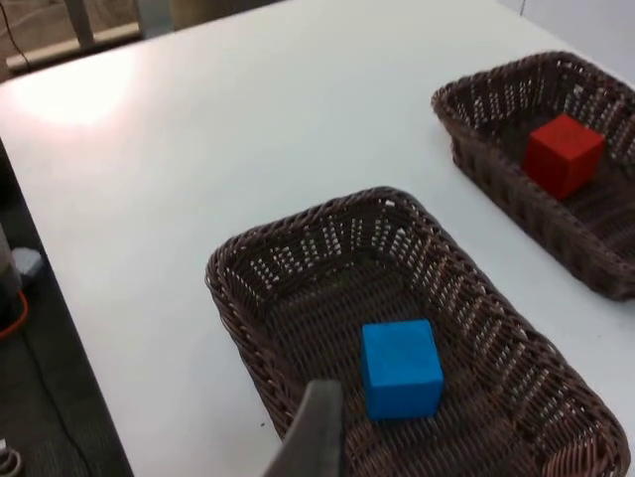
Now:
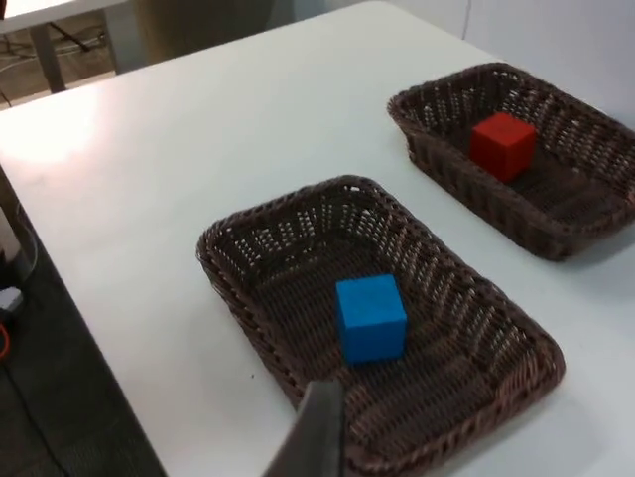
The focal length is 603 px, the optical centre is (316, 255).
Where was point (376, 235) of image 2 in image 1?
[411, 259]
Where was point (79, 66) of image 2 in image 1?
[108, 13]
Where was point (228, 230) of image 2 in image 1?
[243, 248]
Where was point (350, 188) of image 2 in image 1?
[385, 202]
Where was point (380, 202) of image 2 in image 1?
[418, 222]
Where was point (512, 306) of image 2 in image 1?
[570, 372]
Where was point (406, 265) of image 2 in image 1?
[444, 301]
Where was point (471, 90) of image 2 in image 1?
[529, 83]
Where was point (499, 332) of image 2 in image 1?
[552, 400]
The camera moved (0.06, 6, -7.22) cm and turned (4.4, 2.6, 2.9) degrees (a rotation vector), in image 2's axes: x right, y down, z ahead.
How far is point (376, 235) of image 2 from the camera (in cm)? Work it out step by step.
In image 1: (411, 259)
Lens distortion: small
Without the rotation = (411, 259) rotated by (-4.4, -2.6, -2.9) degrees = (385, 301)
Disparity in y = 301 - 235 = 66 px
Pixels from centre = 301 - 255 = 46 px
Depth = (focal length × move down - pixels from centre × move ahead) / disparity = (603 × 6 - 46 × (-7.22)) / 66 = (3618 - (-332.12)) / 66 = 3950.12 / 66 = 59.9 cm
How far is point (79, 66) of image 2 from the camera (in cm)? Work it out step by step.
In image 1: (108, 13)
Lens distortion: small
Without the rotation = (108, 13) rotated by (-4.4, -2.6, -2.9) degrees = (72, 73)
Disparity in x = 72 - 79 = -7 px, too small to triangulate
Estimated depth ≈ 250.4 cm
